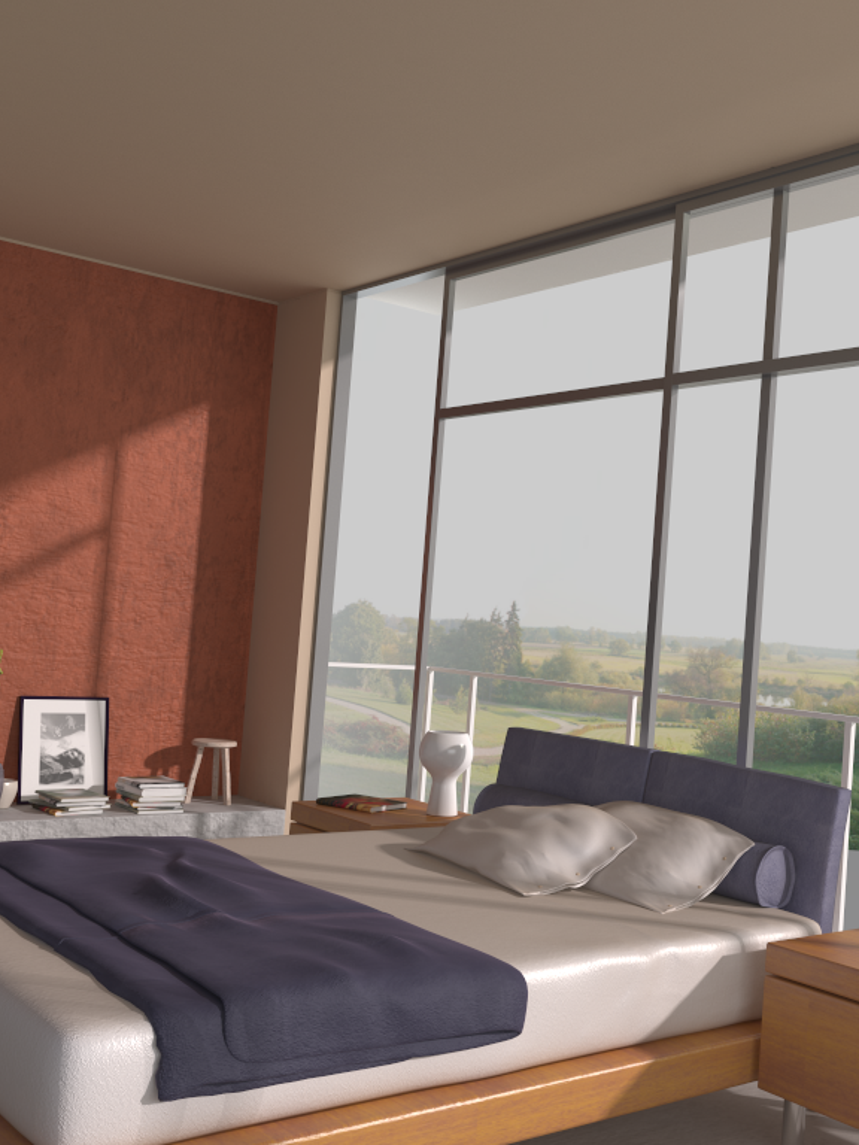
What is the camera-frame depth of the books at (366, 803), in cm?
552.7
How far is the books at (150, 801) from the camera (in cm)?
691.1
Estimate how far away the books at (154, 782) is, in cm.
693.6
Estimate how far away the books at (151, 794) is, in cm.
692.8
